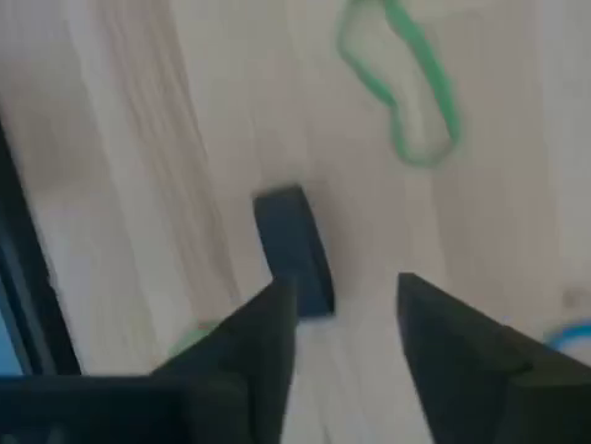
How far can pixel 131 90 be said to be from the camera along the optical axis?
0.167 m

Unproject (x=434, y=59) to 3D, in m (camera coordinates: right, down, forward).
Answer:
(0.053, -0.062, 0.150)

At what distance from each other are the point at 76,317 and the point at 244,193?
0.346 feet

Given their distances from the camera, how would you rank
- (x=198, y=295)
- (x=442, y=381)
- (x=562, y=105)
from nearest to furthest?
(x=442, y=381) → (x=562, y=105) → (x=198, y=295)

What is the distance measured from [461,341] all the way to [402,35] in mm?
123

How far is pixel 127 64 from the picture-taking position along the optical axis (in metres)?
0.165

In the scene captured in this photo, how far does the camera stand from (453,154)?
0.156m

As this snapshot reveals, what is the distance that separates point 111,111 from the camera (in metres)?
0.170

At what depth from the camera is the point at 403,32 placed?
0.489ft

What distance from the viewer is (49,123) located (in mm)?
175

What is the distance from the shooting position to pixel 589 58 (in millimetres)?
143

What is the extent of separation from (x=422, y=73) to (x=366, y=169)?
0.043m

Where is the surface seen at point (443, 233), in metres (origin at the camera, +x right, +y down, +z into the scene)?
(0.062, 0.005, 0.164)

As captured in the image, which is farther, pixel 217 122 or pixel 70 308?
pixel 70 308

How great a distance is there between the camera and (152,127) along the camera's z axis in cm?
17.0

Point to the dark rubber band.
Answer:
(296, 250)

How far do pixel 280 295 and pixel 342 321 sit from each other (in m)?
0.101

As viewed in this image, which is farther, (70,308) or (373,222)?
(70,308)
